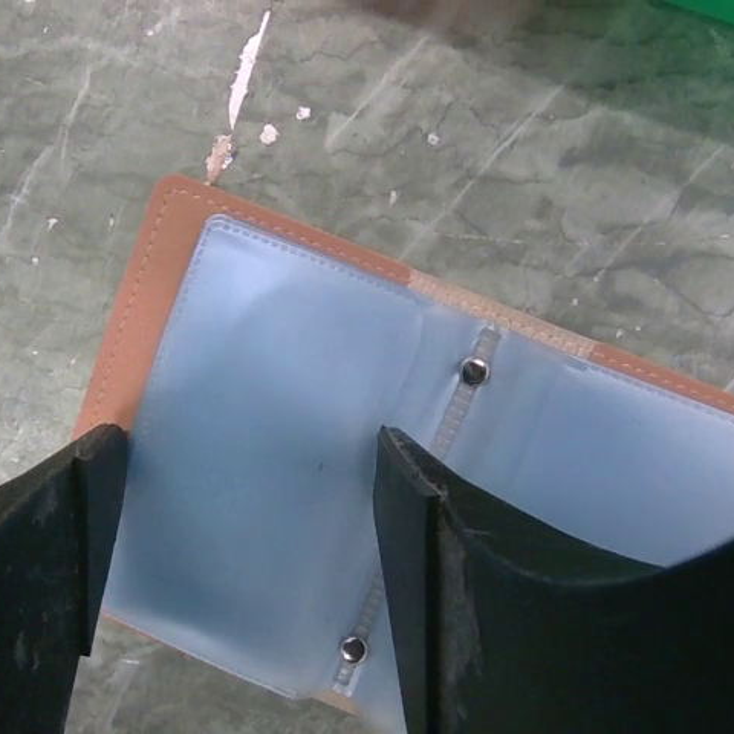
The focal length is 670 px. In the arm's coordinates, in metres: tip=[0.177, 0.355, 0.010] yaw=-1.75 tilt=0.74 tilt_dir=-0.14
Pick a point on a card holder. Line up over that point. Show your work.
Card holder: at (312, 347)
Spot straight below the gripper: (248, 444)
Error right in the image ≈ 0.014 m
Error up in the image ≈ 0.023 m
Image right, in the arm's axes = (cos(yaw), sin(yaw)) = (cos(-1.75), sin(-1.75)) = (-0.178, -0.984)
Image up, in the arm's axes = (-sin(yaw), cos(yaw)) = (0.984, -0.178)
Move = error right × image right + error up × image up = 0.014 × (-0.178, -0.984) + 0.023 × (0.984, -0.178) = (0.020, -0.018) m
Goal = tip + move = (0.177, 0.355) + (0.020, -0.018) = (0.197, 0.337) m
Distance to move = √(0.020² + (-0.018)²) = 0.027 m
Lined up before moving (within 0.02 m)? 0.027 ≥ 0.02, so no
